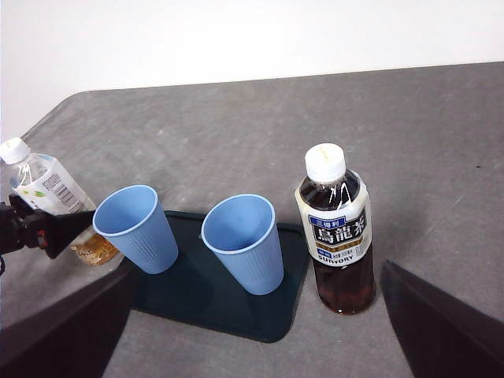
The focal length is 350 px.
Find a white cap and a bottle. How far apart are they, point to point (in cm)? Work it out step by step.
White cap: at (324, 159), depth ≈ 27.7 cm
Bottle: at (331, 196), depth ≈ 28.5 cm
Difference across the image ≈ 3.0 cm
Depth difference = 28.5 - 27.7 = 0.8 cm
Distance = sqrt(difference across the image^2 + depth difference^2) = sqrt(3.0^2 + 0.8^2) = 3.1 cm
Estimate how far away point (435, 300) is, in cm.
9.2
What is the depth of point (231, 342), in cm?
40.3
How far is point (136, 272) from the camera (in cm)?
50.1
